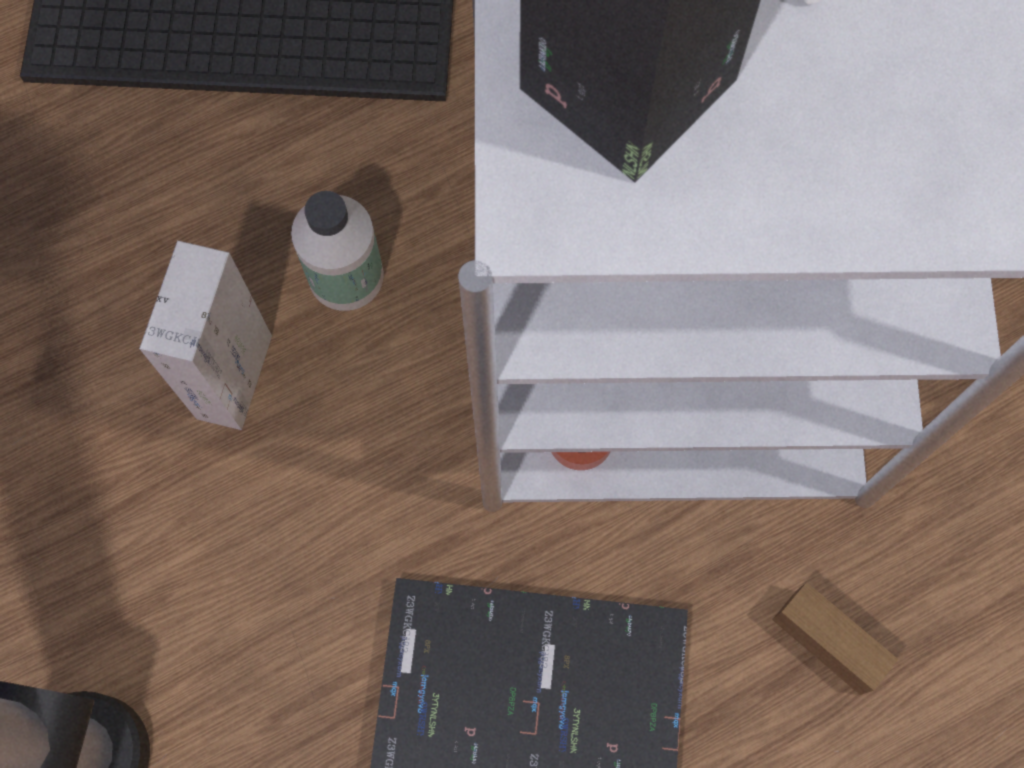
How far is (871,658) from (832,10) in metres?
0.498

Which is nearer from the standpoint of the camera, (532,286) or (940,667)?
(532,286)

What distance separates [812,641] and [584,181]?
19.07 inches

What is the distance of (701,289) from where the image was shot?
0.749m

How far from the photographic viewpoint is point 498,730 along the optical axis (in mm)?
953

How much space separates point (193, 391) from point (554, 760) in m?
0.367

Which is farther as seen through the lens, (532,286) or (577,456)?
(577,456)

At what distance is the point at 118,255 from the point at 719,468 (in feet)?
1.675

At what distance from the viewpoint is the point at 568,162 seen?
0.609 m

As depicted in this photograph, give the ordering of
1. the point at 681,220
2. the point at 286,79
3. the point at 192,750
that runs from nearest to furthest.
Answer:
the point at 681,220, the point at 192,750, the point at 286,79

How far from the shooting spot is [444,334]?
106.5 cm

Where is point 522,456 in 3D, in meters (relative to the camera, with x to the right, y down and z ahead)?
(0.008, 0.056, 1.025)

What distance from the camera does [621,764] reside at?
0.946 metres

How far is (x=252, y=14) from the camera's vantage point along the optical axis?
44.72 inches

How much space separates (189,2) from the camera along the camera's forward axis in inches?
44.85

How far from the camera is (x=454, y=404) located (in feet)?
3.436

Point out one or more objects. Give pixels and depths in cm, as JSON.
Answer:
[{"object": "block", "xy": [835, 639], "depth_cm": 95.2}]

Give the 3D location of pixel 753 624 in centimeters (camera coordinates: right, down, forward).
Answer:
(17.9, 17.9, 99.5)
